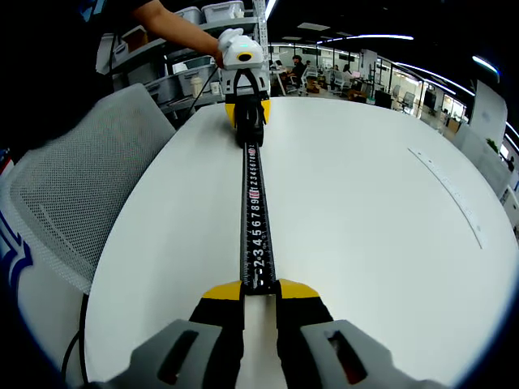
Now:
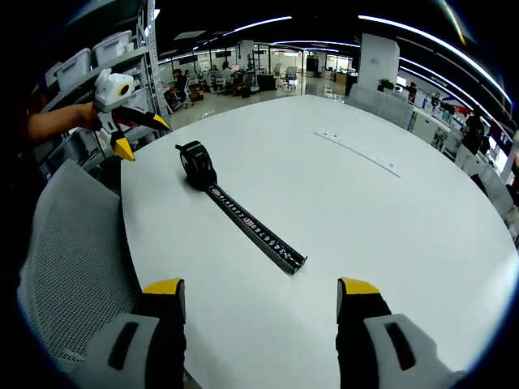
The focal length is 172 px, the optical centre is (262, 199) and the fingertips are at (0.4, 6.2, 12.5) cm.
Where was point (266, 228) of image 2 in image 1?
[267, 211]
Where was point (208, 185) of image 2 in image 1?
[249, 143]
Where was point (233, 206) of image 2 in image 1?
[255, 170]
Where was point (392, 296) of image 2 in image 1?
out of view
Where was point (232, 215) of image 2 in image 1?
[246, 179]
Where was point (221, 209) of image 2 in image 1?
[243, 171]
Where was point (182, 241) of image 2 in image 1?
[184, 184]
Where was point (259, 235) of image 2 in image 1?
[250, 215]
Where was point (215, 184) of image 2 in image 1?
[257, 145]
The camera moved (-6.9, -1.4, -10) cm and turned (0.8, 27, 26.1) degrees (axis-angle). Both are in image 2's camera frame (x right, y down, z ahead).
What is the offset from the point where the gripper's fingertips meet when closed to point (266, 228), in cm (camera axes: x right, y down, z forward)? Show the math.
Match in image 1: (267, 211)
Lens distortion: small
Corrected for the turn = (267, 211) rotated by (-0.8, -27, -26.1) degrees = (190, 231)
Shift in x = 190 − 266 = -76 px
Pixels from centre = 190 − 262 = -72 px
Depth = (focal length × move right − pixels from centre × move ahead) ÷ shift = (172 × (-6.9) − (-72) × (-10)) ÷ (-76) = (-1186.8 − 720) ÷ (-76) = -1906.8 ÷ (-76) = 25.1 cm
Right of the camera = (x − centre x) × depth ÷ focal length = (266 − 262) × 25.1 ÷ 172 = 0.6 cm
Down from the camera = (y − centre y) × depth ÷ focal length = (228 − 199) × 25.1 ÷ 172 = 4.2 cm
From the fingertips = (right, down, depth) − fingertips = (0.6, 4.2, 25.1) − (0.4, 6.2, 12.5) = (0.2, -2.0, 12.6) cm
If I closed now, would that point be between the fingertips? no
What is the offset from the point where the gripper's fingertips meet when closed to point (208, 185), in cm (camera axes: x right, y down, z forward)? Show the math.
Match in image 1: (249, 143)
Lens distortion: small
Corrected for the turn = (249, 143) rotated by (-0.8, -27, -26.1) degrees = (131, 169)
Shift in x = 131 − 208 = -77 px
Pixels from centre = 131 − 262 = -131 px
Depth = (focal length × move right − pixels from centre × move ahead) ÷ shift = (172 × (-6.9) − (-131) × (-10)) ÷ (-77) = (-1186.8 − 1310) ÷ (-77) = -2496.8 ÷ (-77) = 32.4 cm
Right of the camera ≈ -10.6 cm
Down from the camera ≈ -2.7 cm
From the fingertips = (right, down, depth) − fingertips = (-10.6, -2.7, 32.4) − (0.4, 6.2, 12.5) = (-11.0, -8.9, 19.9) cm
If I closed now, would that point be between the fingertips? no
